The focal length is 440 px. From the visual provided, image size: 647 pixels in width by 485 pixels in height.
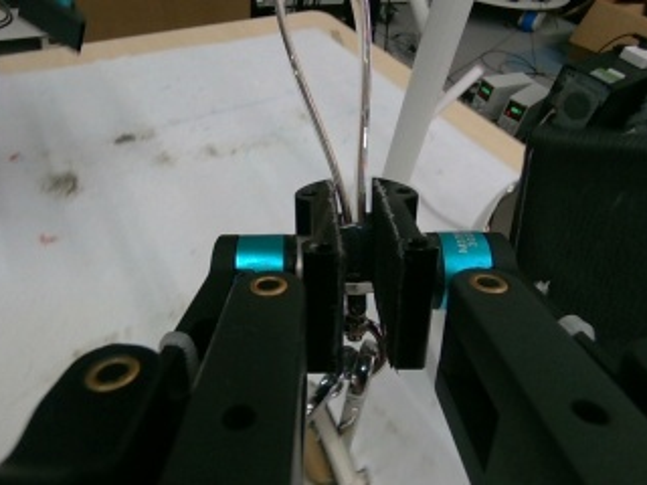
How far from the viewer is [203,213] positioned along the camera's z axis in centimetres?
31.2

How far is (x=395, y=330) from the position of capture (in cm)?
9.4

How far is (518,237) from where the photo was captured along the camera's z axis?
19.9 centimetres

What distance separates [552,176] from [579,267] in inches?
1.62

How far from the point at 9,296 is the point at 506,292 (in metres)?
0.277

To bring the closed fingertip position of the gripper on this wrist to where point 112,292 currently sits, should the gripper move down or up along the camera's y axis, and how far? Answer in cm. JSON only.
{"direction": "down", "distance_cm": 2.3}

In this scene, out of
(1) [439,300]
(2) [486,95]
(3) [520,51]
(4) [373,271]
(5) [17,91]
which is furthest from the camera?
(3) [520,51]

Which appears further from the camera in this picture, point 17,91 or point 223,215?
point 17,91

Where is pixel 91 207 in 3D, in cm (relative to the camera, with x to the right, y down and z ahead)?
(-16.2, -2.5, 30.4)

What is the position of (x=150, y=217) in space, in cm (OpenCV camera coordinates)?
(-12.0, -1.8, 30.3)

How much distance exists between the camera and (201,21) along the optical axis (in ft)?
3.350

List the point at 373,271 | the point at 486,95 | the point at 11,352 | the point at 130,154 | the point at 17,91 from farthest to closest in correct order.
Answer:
the point at 486,95 > the point at 17,91 > the point at 130,154 > the point at 11,352 > the point at 373,271

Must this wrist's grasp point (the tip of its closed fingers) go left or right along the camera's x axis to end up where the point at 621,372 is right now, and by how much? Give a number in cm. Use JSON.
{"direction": "right", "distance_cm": 3.4}

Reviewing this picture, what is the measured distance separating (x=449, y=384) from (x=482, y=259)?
0.025m

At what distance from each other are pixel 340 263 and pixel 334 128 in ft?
1.099

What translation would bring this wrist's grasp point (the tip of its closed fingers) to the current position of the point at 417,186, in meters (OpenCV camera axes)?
(0.069, -0.052, 0.248)

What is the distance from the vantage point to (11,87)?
0.391 meters

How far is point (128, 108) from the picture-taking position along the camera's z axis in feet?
1.283

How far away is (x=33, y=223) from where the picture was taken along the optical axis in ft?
0.945

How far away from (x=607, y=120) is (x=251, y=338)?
63.02 inches

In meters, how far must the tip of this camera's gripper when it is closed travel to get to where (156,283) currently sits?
0.190

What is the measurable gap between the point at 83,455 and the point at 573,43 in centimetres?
265.3

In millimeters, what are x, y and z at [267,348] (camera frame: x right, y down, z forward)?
(-7, 14, 59)

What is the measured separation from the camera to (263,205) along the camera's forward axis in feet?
1.066

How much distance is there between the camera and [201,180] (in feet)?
1.101

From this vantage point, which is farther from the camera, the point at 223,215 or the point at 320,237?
the point at 223,215

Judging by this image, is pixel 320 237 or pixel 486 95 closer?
pixel 320 237
